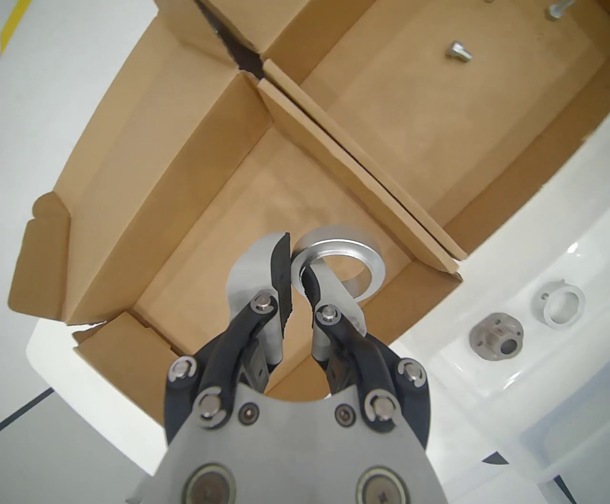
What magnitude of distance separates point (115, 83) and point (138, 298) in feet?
0.99

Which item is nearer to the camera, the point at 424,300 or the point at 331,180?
the point at 424,300

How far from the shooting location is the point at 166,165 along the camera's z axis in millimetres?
186

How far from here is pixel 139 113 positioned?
26.5 centimetres

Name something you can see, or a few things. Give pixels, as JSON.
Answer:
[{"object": "metal ring", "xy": [339, 248]}]

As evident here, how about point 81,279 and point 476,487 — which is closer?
point 81,279

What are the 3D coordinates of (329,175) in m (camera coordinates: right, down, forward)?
(0.032, -0.080, 0.229)

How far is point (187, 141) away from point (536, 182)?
27.6 centimetres

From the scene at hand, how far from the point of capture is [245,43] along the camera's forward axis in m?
0.16

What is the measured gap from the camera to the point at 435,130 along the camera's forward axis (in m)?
0.21

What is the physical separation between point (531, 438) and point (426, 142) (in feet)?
1.36

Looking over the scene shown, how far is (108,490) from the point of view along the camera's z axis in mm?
413

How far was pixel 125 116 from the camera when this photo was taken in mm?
296

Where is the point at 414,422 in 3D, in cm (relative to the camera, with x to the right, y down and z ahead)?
(3.3, 4.7, 6.2)

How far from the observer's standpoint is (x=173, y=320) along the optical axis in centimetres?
28.2

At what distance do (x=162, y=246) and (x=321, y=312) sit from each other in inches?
8.93

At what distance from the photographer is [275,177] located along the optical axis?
23.7cm
